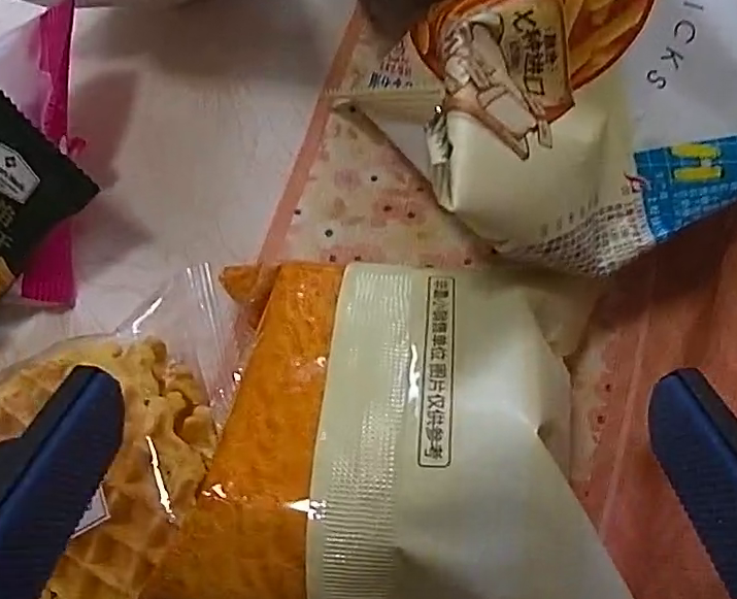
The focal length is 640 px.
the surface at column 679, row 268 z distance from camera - 16.3 centimetres.
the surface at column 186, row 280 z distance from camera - 18.5 centimetres.
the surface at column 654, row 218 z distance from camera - 12.7 centimetres.
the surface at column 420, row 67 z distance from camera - 16.2 centimetres.
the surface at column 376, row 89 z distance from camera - 18.4 centimetres.
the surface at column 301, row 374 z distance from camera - 11.4 centimetres.
